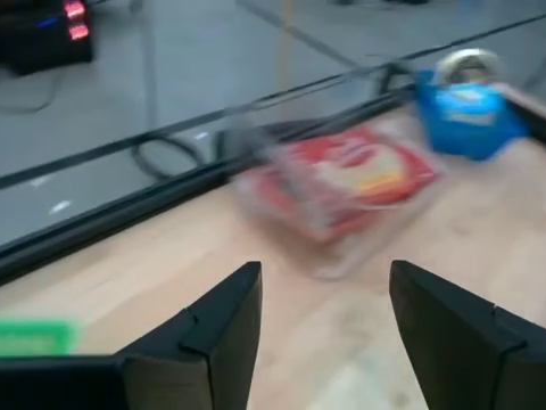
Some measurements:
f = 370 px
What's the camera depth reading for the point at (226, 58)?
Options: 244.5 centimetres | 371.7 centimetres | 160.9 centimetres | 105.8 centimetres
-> 244.5 centimetres
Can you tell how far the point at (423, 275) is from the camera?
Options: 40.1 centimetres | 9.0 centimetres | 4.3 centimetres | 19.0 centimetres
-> 9.0 centimetres
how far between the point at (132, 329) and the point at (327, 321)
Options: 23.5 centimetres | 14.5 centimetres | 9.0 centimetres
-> 14.5 centimetres
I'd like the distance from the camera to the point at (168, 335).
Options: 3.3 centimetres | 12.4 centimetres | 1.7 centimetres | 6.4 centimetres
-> 6.4 centimetres
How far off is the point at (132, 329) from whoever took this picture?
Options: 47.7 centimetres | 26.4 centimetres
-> 26.4 centimetres
